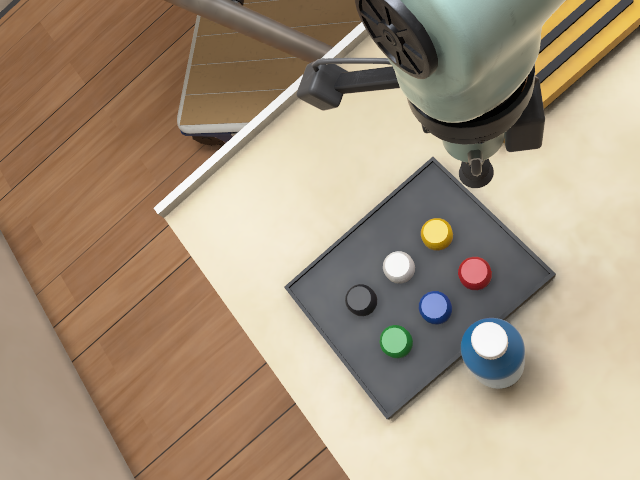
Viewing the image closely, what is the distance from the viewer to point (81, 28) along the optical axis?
2.146m

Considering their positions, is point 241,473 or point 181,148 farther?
point 181,148

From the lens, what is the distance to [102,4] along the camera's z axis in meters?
2.149

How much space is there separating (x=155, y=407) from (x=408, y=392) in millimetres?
1166

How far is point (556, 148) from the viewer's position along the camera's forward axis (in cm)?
67.3

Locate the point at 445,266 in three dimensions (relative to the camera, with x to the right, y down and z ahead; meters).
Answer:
(0.136, 0.029, 0.661)

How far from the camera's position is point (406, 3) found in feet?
0.794

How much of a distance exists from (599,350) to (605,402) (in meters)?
0.049

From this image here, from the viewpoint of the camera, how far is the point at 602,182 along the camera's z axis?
64.7 centimetres

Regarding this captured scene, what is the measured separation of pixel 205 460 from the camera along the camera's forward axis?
60.87 inches

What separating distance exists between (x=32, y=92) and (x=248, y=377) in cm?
131.2

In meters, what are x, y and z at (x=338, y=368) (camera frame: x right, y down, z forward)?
(0.020, 0.142, 0.674)

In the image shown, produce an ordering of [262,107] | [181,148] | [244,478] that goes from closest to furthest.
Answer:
[244,478] < [262,107] < [181,148]

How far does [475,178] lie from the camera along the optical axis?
437 millimetres

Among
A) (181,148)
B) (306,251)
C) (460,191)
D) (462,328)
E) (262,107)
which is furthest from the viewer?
(181,148)

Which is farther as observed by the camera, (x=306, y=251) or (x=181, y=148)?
(x=181, y=148)

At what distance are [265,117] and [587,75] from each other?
38.4 cm

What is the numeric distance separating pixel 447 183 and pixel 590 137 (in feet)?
0.525

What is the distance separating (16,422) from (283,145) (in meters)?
1.012

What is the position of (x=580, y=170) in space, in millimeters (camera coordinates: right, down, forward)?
(281, -75, 658)

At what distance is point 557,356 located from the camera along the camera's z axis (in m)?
0.611

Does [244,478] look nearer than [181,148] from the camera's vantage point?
Yes

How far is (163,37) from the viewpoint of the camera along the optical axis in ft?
6.612
